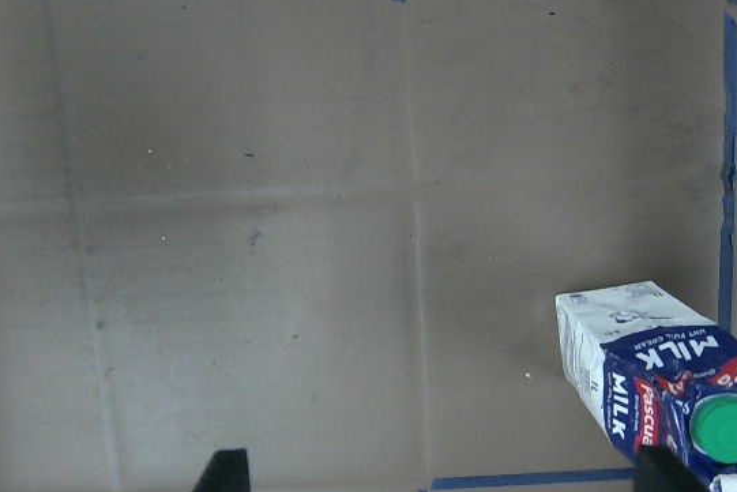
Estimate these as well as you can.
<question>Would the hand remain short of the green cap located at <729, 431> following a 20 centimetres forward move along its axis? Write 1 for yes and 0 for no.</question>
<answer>0</answer>
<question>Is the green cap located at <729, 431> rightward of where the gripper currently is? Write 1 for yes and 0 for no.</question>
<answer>1</answer>
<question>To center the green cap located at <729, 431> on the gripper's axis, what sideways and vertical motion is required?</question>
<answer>14.5 centimetres right / 4.7 centimetres down</answer>
